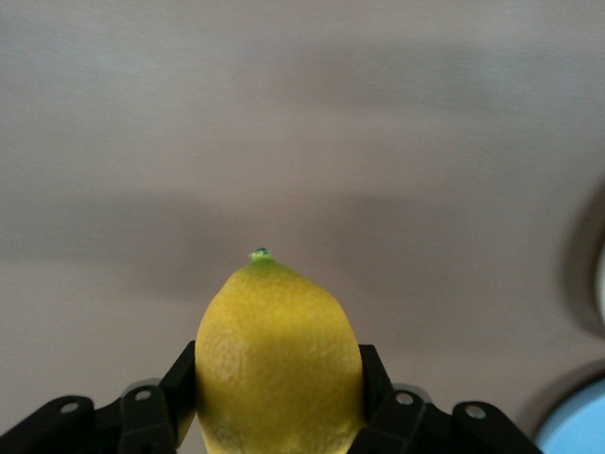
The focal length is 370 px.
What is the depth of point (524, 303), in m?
0.295
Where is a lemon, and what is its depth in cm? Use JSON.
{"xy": [278, 359], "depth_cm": 11.1}
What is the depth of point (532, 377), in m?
0.329
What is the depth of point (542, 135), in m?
0.240
